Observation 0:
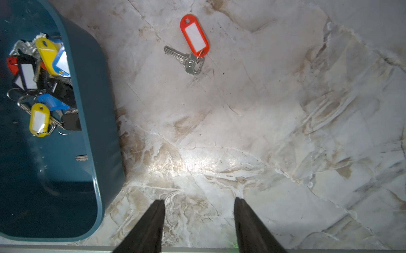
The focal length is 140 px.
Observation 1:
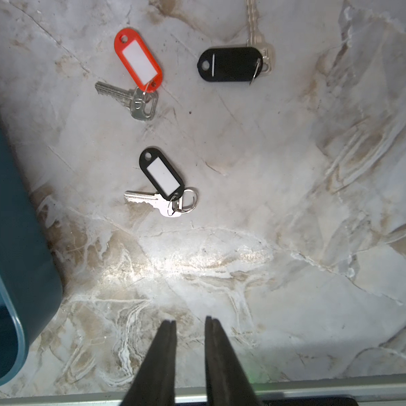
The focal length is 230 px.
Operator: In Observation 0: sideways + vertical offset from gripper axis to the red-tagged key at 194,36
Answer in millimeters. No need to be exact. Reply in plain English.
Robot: Needs 9 mm left and 102 mm up to point at the red-tagged key at 194,36.
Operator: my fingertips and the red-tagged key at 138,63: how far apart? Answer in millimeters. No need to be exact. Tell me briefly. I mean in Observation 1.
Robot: Looks like 180 mm.
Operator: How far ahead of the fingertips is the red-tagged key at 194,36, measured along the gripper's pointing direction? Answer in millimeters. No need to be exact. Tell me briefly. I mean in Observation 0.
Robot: Looks like 138 mm.
